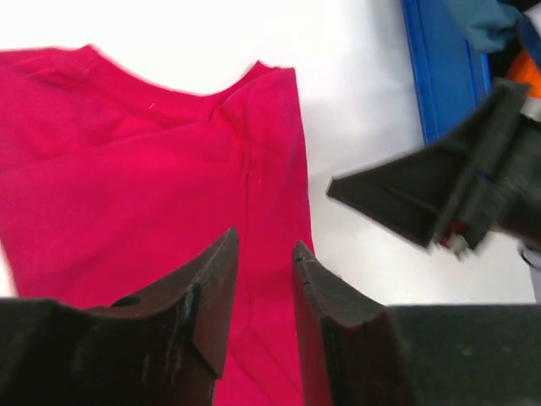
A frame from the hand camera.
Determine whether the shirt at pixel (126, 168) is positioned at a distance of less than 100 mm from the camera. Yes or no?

no

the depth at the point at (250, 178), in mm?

274 mm

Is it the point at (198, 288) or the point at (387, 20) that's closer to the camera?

the point at (198, 288)

